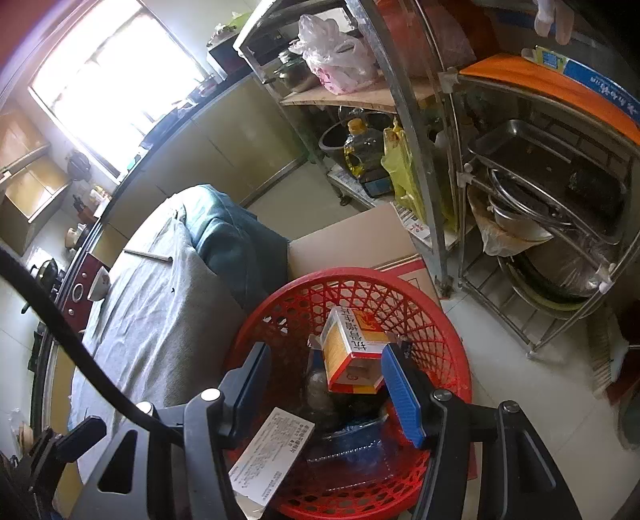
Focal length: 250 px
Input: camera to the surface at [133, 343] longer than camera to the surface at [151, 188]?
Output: No.
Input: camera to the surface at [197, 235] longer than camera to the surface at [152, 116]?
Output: No.
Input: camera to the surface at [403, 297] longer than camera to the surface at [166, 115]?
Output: No.
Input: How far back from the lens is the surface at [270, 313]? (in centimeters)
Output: 26.8 centimeters.
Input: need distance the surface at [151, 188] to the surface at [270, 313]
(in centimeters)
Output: 146.5 centimeters.
